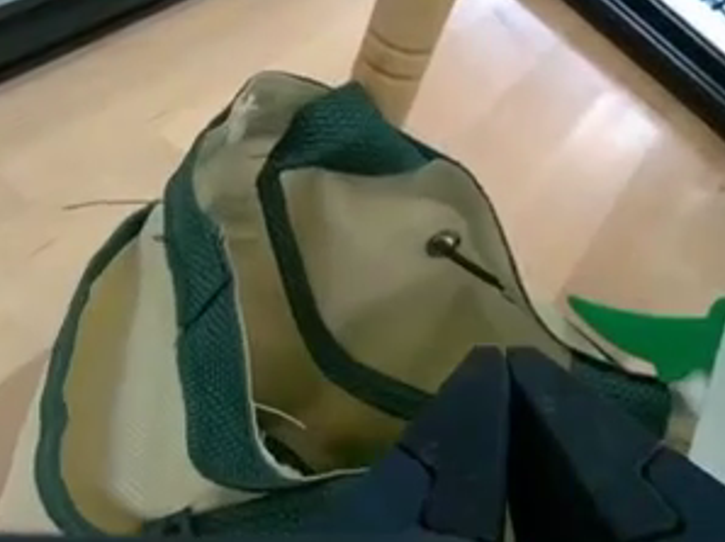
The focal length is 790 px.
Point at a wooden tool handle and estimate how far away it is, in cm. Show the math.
Pixel: (412, 13)
Edge pixels: (371, 18), (436, 44)
Span in pixels = sqrt((436 - 371)^2 + (44 - 18)^2) = 70 px
Real span: about 1.7 cm
Distance from the camera = focal length * real span / span in pixels = 790 * 1.7 / 70 = 19.2 cm
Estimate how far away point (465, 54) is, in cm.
48.8
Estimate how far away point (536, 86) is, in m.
0.506
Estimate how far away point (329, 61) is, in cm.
42.4
